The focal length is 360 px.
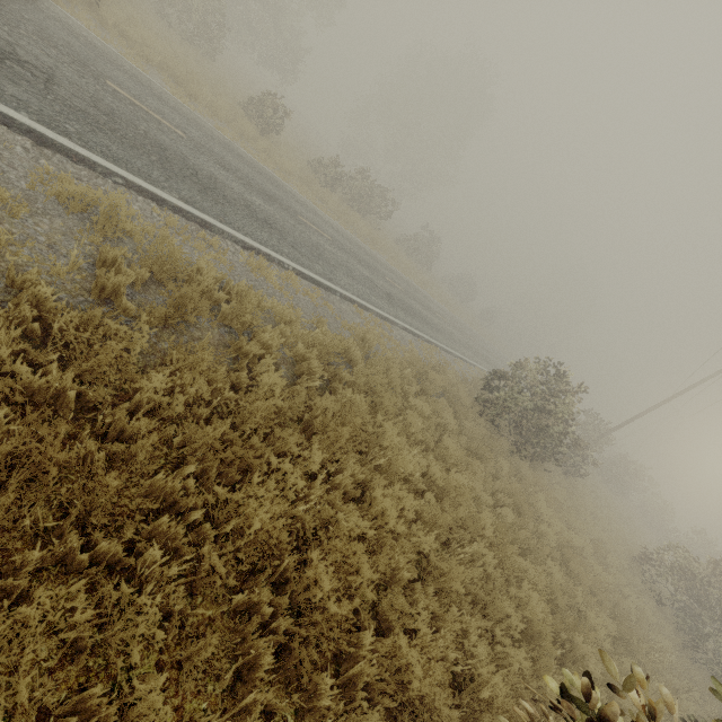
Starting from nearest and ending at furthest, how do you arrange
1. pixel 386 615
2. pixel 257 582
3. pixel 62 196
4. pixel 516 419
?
pixel 257 582 → pixel 386 615 → pixel 62 196 → pixel 516 419

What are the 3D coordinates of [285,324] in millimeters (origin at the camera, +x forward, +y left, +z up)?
(7016, 1458, 713)

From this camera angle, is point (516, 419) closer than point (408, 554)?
No

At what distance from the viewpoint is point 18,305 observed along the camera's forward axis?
3.26 meters

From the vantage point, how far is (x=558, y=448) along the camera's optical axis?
14.3 metres

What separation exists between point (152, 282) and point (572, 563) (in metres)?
11.2

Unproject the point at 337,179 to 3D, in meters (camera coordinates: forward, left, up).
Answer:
(22.19, 1.42, 11.13)

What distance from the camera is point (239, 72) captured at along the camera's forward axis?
97.3 ft

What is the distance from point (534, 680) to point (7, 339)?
289 inches

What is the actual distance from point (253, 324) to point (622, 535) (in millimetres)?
21668

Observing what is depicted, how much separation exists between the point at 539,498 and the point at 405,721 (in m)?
9.08

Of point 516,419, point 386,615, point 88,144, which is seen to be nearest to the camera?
point 386,615

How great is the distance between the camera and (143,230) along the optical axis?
5602mm

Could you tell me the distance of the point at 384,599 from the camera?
4.28 metres

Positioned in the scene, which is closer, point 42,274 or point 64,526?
point 64,526

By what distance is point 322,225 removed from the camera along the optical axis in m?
14.4

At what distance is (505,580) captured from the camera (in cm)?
700

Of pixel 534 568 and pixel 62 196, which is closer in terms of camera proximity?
pixel 62 196

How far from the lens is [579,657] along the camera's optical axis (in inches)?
260

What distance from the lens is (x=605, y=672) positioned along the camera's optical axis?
7.05 metres

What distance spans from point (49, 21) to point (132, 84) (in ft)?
5.33

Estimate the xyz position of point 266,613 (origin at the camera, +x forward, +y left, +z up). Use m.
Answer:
(3.17, 0.83, -2.21)

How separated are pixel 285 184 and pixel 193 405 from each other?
13.4 m
